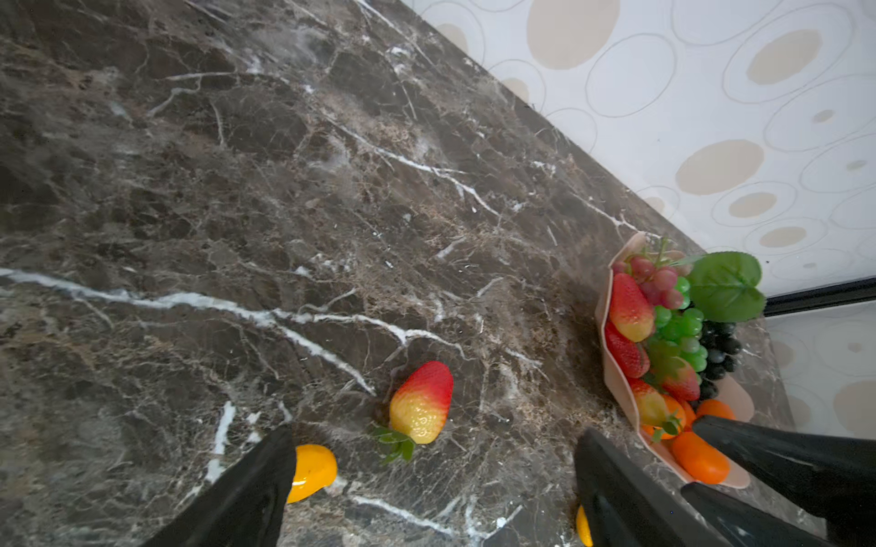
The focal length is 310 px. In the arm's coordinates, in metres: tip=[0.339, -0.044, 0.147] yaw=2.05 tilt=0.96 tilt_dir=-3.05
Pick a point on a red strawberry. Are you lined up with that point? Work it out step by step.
Red strawberry: at (628, 354)
Going straight down, the gripper lands at: (332, 429)
Gap right in the picture ≈ 0.256 m
Gap up in the picture ≈ 0.055 m
Picture right, in the arm's axes = (cos(yaw), sin(yaw)) = (cos(2.05), sin(2.05)) = (-0.461, 0.887)
Picture up, in the arm's axes = (-sin(yaw), cos(yaw)) = (-0.887, -0.461)
Move = gap right · picture right + gap up · picture up = 0.256 · (-0.461, 0.887) + 0.055 · (-0.887, -0.461) = (-0.167, 0.202) m
Goal = tip + move = (0.339, -0.044) + (-0.167, 0.202) = (0.172, 0.158) m
Length of the move = √((-0.167)² + 0.202²) = 0.262 m
Lined up (within 0.02 m)? 0.262 ≥ 0.02, so no
